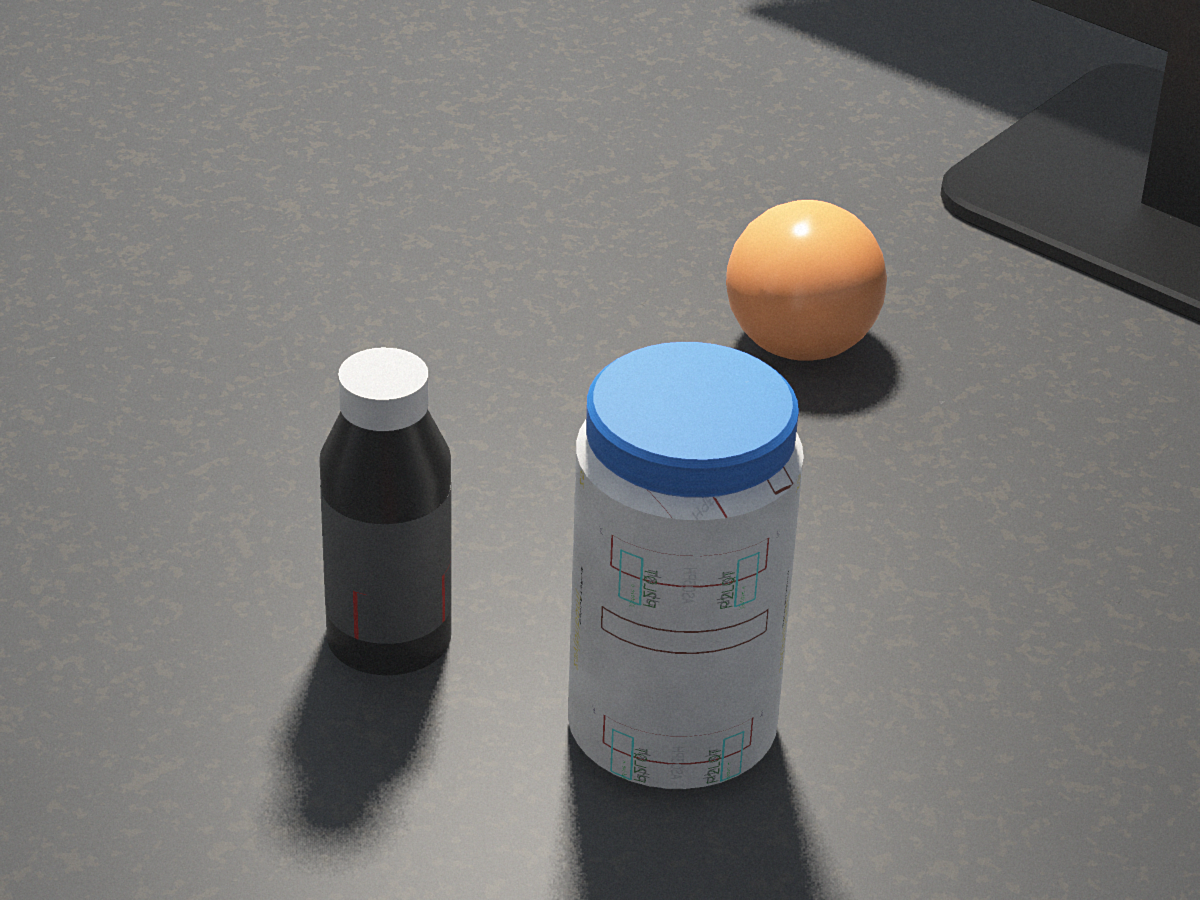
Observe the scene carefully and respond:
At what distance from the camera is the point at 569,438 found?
106.6 centimetres

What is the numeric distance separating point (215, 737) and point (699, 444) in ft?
0.700

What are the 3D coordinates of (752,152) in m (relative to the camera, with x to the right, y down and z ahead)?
(0.071, -0.138, 1.247)

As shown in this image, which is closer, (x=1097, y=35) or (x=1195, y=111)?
(x=1195, y=111)

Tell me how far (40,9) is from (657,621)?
24.68 inches

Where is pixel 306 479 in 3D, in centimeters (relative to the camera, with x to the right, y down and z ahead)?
(-11.4, 1.1, 104.0)

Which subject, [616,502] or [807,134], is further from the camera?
[807,134]

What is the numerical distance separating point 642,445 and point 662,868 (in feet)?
0.487

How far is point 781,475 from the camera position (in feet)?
2.775

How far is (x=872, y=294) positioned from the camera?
108.3 cm

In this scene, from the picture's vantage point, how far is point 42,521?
1.014 m

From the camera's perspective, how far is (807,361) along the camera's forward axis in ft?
3.654

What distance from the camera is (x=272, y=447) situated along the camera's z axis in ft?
3.463

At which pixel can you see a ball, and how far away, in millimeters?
(806,280), 1069 millimeters

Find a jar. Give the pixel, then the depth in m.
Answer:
(682, 563), 0.842 m

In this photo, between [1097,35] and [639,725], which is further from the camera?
[1097,35]

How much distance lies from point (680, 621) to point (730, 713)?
0.155 ft

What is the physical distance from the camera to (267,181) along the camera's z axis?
1.214 meters

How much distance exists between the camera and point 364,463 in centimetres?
90.1
